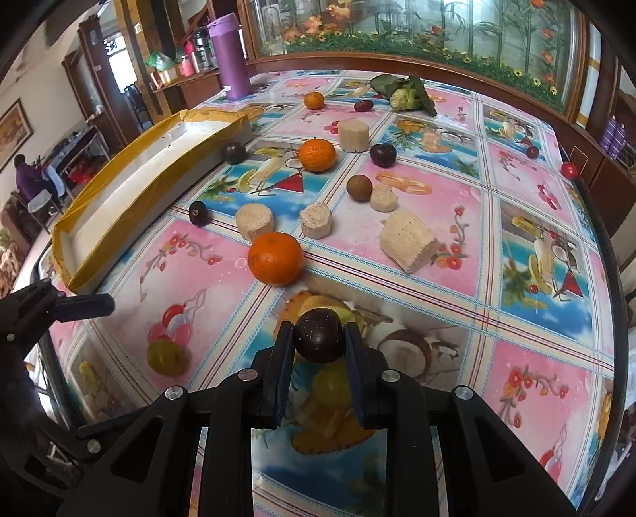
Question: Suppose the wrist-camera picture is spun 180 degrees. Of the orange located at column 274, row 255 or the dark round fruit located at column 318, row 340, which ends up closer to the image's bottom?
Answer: the orange

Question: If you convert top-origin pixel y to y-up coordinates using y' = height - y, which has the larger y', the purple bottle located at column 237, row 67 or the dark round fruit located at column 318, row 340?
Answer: the purple bottle

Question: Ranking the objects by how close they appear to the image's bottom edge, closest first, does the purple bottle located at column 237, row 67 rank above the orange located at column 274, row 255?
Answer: no

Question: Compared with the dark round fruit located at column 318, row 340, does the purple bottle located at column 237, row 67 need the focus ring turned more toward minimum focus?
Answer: no

